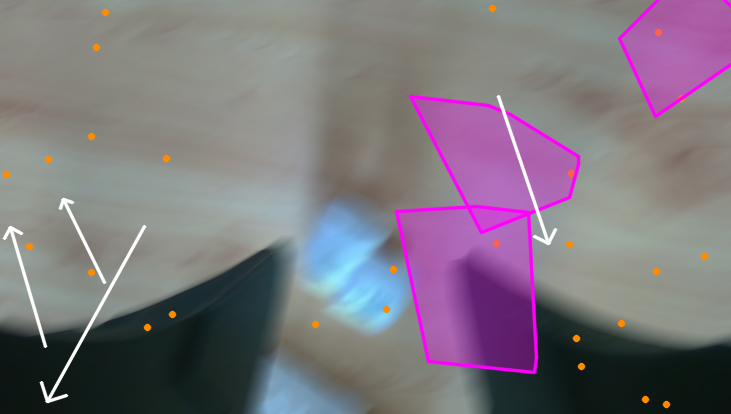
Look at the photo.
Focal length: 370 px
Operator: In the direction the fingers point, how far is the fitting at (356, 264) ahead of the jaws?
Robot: 1.1 cm.
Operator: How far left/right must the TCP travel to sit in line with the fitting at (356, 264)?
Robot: 0.7 cm left.
